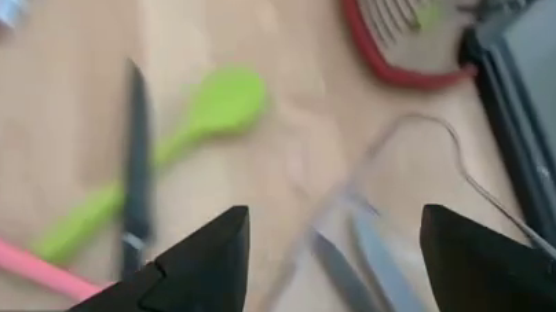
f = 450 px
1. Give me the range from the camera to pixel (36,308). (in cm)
Maybe 25.0 cm.
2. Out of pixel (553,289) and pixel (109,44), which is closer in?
Going with pixel (553,289).
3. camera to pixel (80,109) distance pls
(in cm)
It's 30.0 cm away.
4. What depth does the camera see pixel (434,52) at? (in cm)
It's about 35.7 cm away.
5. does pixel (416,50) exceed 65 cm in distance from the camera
no
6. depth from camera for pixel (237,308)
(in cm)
9.3 cm from the camera.
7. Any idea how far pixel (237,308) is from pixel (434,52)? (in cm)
Close to 31.8 cm.
